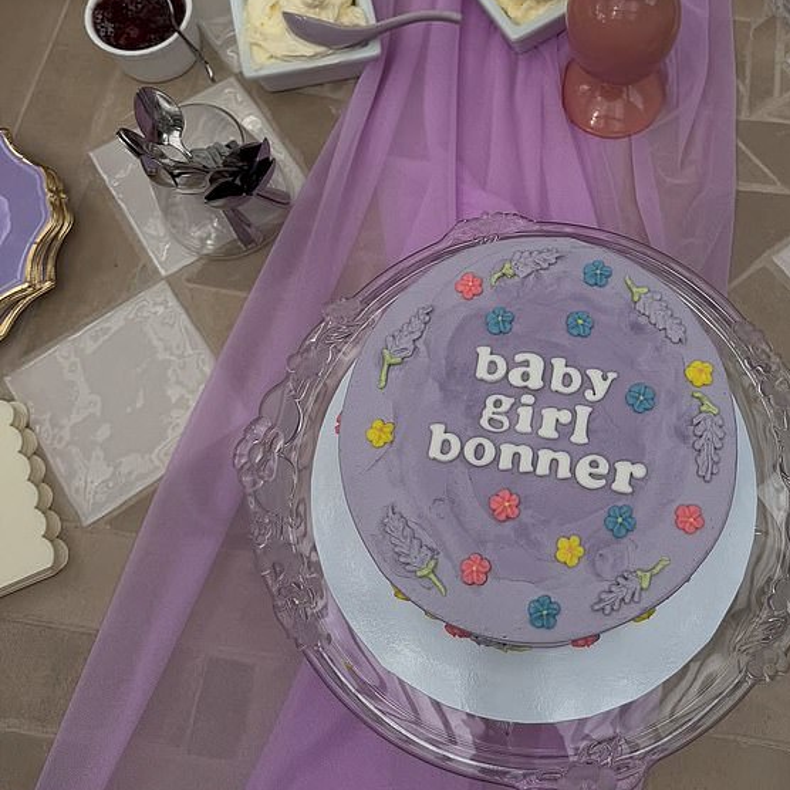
The range from the camera to the pink ceramic vase is 77cm.
The point at [70, 392] appears at a camera distance of 81cm.
The camera is separated from the white square bowl @ [490, 6] by 85cm.
In the comparison between the round cake @ [536, 442] and the point at [85, 449], the closer to the camera is the round cake @ [536, 442].
Straight-line distance, the pink ceramic vase @ [620, 40] to the white square bowl @ [490, 6]: 11cm.
